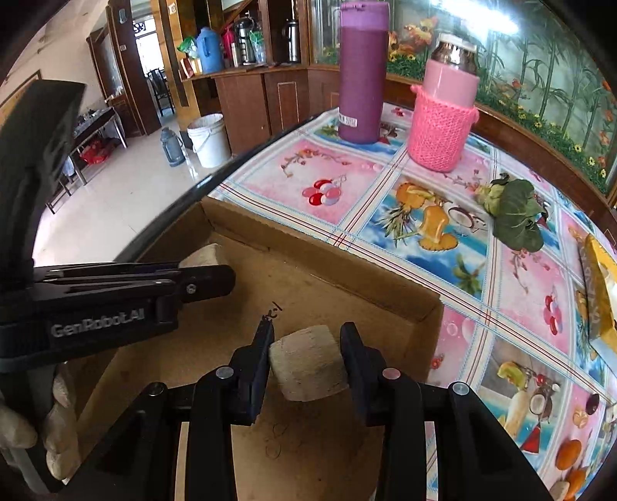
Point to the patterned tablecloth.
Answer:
[521,285]

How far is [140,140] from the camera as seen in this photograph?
2.394 metres

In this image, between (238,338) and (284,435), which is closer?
(284,435)

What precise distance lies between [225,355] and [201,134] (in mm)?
1750

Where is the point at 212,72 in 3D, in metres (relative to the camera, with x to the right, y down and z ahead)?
(-0.601, -1.258, 1.066)

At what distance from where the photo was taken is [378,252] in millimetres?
192

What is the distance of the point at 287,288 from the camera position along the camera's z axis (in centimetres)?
17.3

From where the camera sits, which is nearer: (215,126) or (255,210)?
(255,210)

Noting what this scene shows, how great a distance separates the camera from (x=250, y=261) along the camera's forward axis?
189 millimetres

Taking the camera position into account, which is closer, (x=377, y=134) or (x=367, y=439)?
(x=367, y=439)

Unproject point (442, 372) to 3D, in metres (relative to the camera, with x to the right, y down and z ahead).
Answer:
(0.096, 0.075, 0.133)

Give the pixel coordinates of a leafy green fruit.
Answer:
[513, 214]

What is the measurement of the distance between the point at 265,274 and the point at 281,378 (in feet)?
0.309

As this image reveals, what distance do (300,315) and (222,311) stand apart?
2.26 inches

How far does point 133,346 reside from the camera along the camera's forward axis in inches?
5.81

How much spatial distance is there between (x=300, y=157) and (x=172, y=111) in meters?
4.153

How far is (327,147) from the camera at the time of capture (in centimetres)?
29.6

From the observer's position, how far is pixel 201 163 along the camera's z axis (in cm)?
171.5

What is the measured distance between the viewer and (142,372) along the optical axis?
0.135 meters
